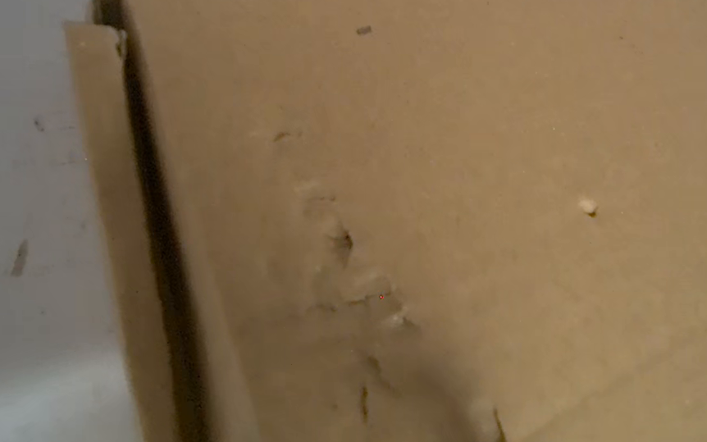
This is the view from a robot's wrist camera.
How far away does the surface at column 616, row 389 sit from the point where this was shot?
4.8 inches
Tell me which of the surface at column 586, row 172 and the surface at column 638, row 70 sits nearer to the lens.
the surface at column 586, row 172
Need to know the nearer one: the surface at column 473, row 317 or the surface at column 408, row 0.
the surface at column 473, row 317
